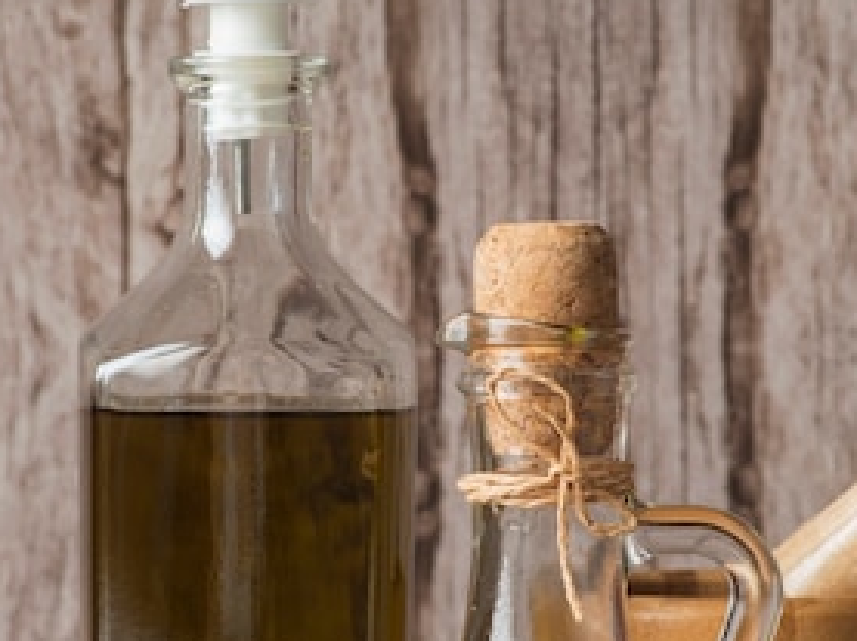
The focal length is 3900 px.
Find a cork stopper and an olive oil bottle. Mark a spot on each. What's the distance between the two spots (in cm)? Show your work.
Cork stopper: at (573, 342), depth ≈ 85.2 cm
Olive oil bottle: at (242, 506), depth ≈ 89.5 cm
Offset in the image plane ≈ 8.4 cm
Depth offset = 89.5 - 85.2 = 4.3 cm
Straight-line distance = √(offset in the image plane² + depth offset²) = √(8.4² + 4.3²) = 9.4 cm
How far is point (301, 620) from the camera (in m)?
0.90
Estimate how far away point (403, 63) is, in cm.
107.8
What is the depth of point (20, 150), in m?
1.08
